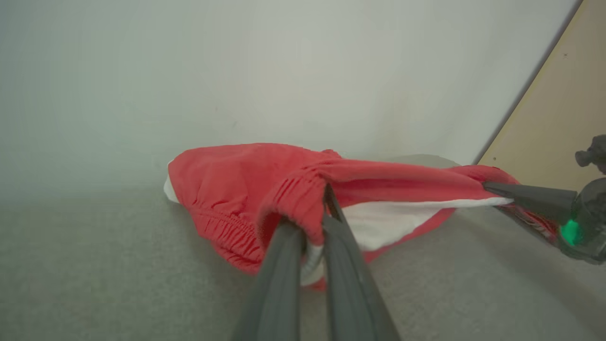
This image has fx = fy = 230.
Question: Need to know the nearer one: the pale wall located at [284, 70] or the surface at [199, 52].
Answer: The surface at [199, 52] is nearer the lens.

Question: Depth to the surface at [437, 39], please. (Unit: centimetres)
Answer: Its depth is about 54.0 centimetres.

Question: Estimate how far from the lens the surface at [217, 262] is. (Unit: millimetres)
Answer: Its depth is about 179 millimetres.

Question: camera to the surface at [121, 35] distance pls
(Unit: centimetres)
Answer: Around 26.3 centimetres.

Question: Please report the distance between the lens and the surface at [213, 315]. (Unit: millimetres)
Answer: About 143 millimetres from the camera.

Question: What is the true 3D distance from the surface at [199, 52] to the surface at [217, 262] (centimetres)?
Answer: The distance is about 27.5 centimetres.

